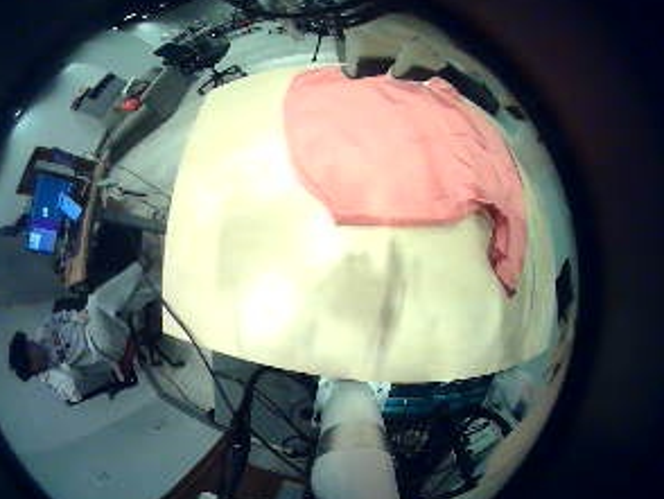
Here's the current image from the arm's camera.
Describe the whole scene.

A fisheye view looks down on a pale tabletop with a pink garment lying on it. To the left, a person sits near a desk with a lit computer screen, in what looks like a lab or office. Cables and other equipment surround the table.

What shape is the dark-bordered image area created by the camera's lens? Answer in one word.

Round

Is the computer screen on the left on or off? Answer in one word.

On

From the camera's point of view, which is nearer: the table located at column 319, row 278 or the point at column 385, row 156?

The table located at column 319, row 278 is the nearer one.

